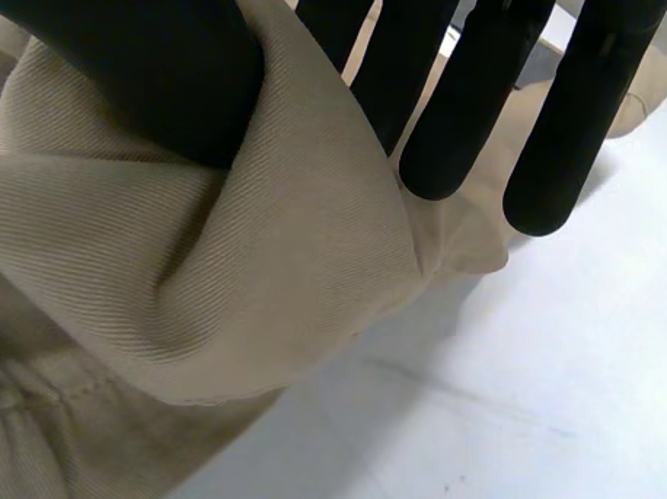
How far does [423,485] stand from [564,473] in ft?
0.181

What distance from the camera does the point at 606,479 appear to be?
0.201 meters

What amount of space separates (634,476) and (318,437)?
119 millimetres

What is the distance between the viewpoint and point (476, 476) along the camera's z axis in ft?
0.610

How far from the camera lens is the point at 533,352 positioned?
227 mm

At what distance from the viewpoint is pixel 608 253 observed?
0.960 ft

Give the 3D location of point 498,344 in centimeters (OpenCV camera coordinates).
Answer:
(6.5, 3.7, 22.4)

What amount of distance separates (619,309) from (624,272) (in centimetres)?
3.0

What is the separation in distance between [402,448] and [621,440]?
9.2 cm

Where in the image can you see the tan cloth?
(233, 265)

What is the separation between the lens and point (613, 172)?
0.366 meters

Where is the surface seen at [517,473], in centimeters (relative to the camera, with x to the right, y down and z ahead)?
(6.1, 7.4, 19.1)

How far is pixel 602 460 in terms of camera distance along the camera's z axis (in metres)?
0.206

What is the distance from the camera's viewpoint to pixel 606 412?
0.220 m

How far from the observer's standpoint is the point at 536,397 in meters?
0.213
